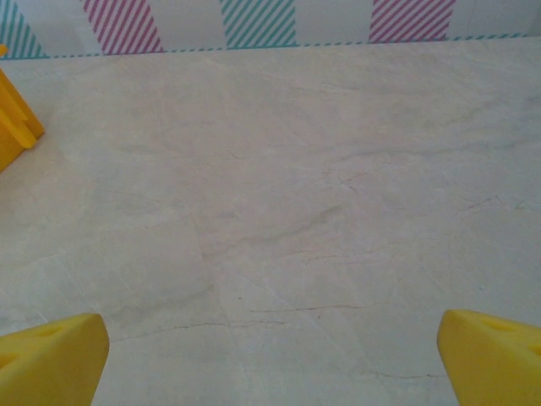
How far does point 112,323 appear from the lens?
181mm

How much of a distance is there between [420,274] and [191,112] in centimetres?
24.1

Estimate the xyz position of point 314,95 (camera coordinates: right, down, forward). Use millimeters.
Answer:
(46, -104, 316)

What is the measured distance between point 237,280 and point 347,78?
0.240m

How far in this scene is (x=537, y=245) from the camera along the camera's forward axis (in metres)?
0.190

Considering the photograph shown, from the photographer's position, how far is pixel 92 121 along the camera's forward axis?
1.052 ft

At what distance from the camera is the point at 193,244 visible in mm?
212

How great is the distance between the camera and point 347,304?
17.6 centimetres

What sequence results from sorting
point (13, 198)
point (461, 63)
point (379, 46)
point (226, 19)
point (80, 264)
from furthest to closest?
1. point (226, 19)
2. point (379, 46)
3. point (461, 63)
4. point (13, 198)
5. point (80, 264)

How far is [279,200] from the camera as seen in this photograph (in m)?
0.230

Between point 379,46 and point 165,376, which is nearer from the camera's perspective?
point 165,376

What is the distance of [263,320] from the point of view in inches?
6.88

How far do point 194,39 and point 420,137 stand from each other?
1.010 ft

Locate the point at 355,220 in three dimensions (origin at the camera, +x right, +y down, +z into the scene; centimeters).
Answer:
(5.7, 1.0, 21.3)

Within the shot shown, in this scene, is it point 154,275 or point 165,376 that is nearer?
point 165,376

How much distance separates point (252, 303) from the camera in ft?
0.597

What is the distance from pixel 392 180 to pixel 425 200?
2.6 centimetres

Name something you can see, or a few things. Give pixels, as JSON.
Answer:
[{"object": "yellow-orange bin", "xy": [13, 127]}]
